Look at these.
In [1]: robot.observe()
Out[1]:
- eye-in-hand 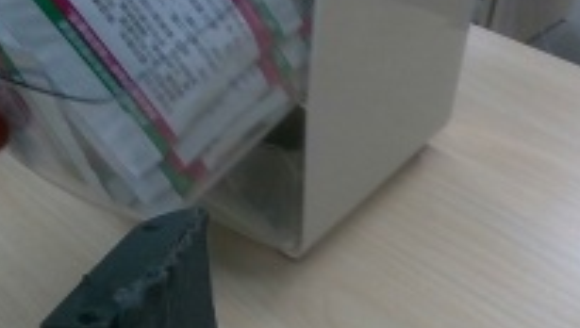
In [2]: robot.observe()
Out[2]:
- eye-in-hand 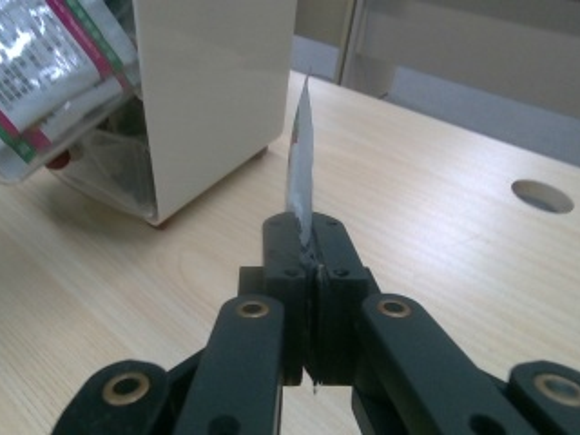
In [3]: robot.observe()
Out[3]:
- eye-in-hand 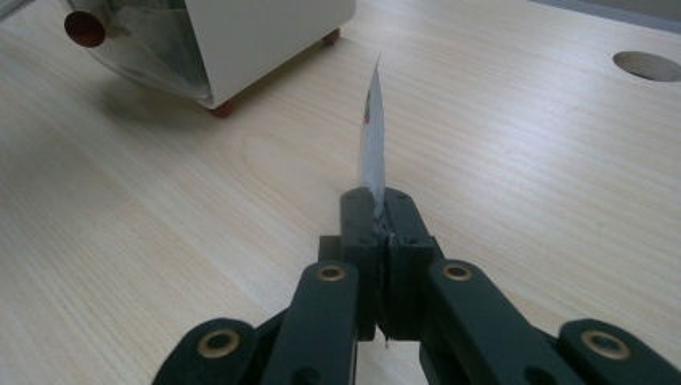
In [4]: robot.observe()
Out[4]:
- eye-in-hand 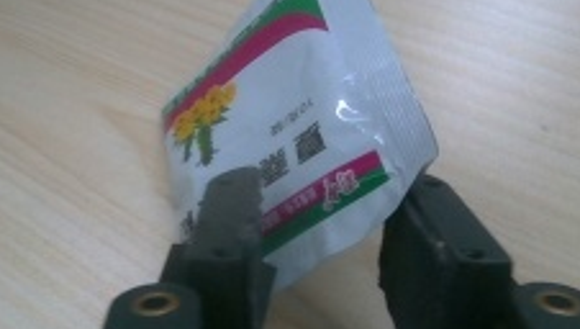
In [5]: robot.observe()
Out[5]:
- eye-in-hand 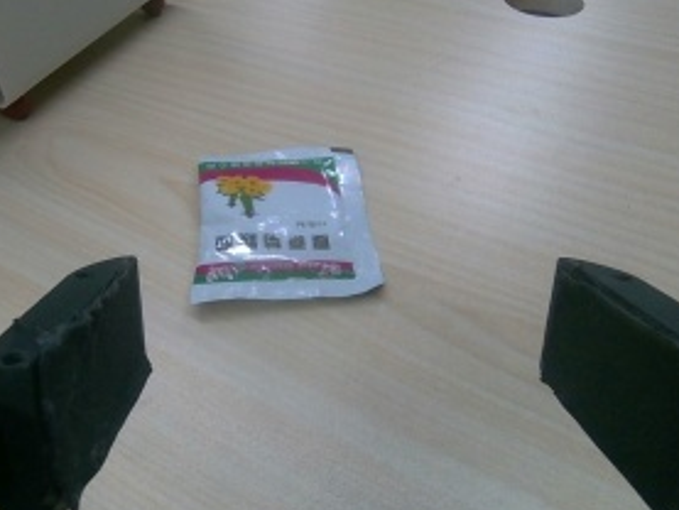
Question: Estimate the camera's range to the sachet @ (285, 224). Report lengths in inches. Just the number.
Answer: 8.0

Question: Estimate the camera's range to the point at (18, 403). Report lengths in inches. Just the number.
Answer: 2.4

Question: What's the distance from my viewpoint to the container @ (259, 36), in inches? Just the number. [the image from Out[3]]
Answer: 8.0

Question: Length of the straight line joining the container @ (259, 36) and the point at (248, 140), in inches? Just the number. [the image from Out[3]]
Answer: 2.4

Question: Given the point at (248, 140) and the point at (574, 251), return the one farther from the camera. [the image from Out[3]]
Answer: point at (248, 140)

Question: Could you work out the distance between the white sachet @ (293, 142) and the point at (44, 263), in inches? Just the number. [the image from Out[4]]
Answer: 3.0

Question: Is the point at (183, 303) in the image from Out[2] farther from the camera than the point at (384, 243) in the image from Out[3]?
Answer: Yep.

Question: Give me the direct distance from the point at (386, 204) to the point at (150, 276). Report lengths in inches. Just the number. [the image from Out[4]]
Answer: 2.7

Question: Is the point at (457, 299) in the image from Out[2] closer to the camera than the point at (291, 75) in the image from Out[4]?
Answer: Nope.

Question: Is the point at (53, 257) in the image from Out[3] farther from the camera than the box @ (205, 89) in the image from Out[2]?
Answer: Nope.

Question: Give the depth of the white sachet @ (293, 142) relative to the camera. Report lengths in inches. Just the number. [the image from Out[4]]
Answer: 3.8

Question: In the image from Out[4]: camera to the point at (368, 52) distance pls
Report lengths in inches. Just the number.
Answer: 3.6

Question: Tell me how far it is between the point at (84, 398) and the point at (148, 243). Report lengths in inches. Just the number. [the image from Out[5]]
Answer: 5.7

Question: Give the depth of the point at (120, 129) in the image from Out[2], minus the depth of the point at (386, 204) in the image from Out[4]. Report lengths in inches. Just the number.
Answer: 5.4

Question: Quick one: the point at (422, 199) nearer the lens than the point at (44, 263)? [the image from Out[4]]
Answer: Yep.

